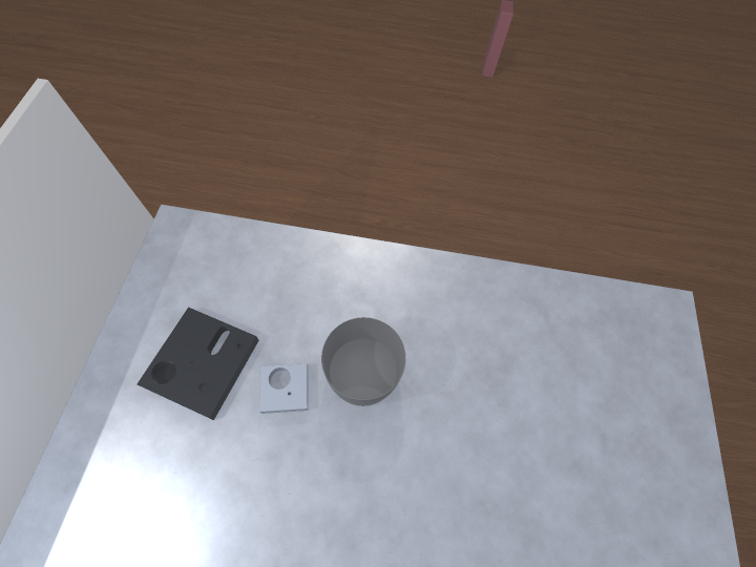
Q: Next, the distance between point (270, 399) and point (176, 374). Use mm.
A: 205 millimeters
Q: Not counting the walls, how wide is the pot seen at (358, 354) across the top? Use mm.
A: 164 millimeters
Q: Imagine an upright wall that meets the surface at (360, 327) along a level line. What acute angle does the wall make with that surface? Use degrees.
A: 3°
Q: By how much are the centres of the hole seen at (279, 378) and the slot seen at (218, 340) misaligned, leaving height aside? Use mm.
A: 162 millimeters
